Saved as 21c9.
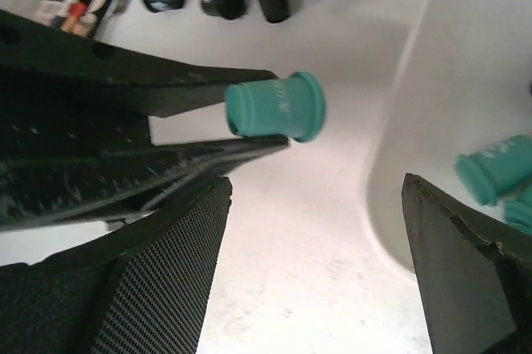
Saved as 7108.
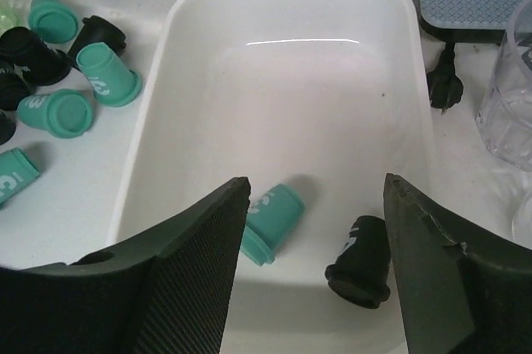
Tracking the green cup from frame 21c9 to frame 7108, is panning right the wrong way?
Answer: yes
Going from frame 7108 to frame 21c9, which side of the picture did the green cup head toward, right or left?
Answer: right
